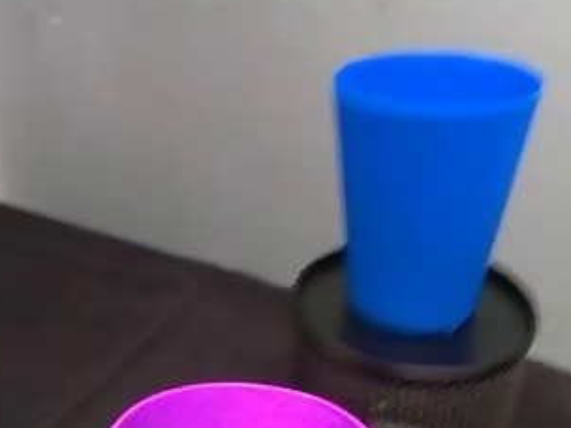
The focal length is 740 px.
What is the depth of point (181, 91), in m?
0.795
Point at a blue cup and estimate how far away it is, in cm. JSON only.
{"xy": [434, 121], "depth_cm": 20.3}
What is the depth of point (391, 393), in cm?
23.5
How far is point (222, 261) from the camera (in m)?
0.872
